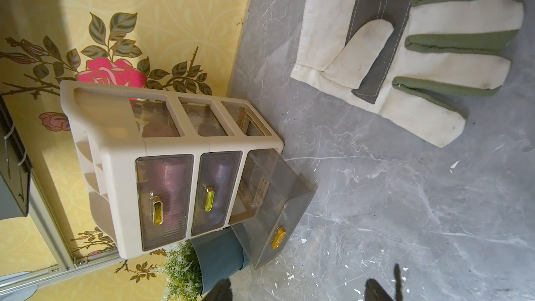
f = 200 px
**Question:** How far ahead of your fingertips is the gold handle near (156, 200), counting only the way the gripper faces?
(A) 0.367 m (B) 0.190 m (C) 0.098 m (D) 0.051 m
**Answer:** B

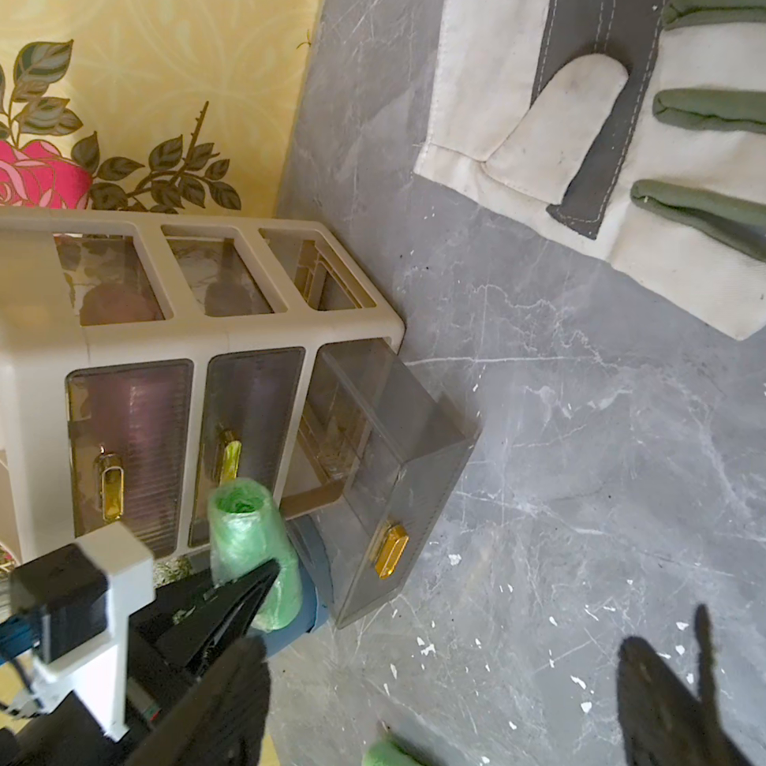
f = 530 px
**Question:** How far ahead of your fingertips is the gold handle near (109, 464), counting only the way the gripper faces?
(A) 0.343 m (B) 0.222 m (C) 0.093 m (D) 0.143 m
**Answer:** B

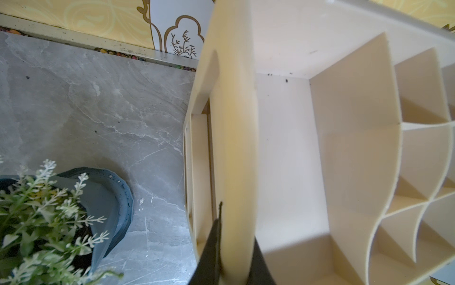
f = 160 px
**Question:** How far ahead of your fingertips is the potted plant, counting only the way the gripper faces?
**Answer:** 0.011 m

